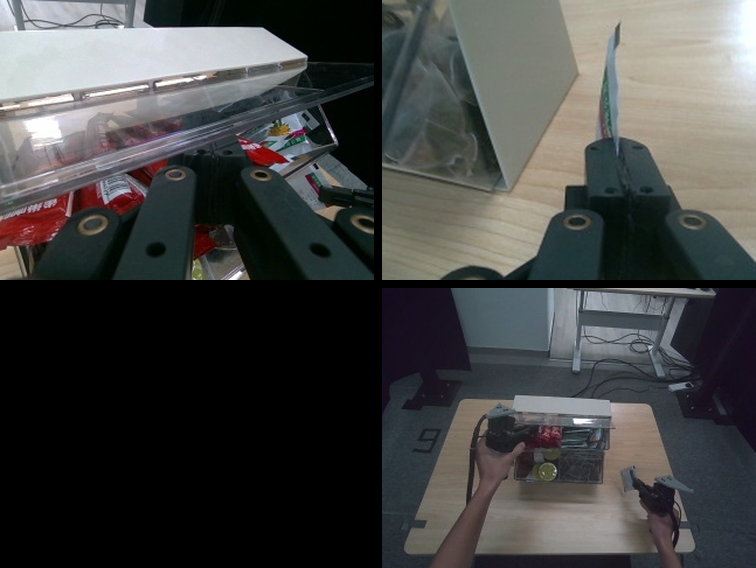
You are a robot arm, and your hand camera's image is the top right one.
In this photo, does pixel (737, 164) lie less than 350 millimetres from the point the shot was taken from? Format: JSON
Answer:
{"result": true}
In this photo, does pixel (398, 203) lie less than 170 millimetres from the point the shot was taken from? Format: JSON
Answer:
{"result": false}
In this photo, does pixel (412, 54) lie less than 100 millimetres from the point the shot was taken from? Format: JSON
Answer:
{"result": false}
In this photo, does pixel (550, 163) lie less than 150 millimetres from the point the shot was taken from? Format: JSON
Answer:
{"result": false}
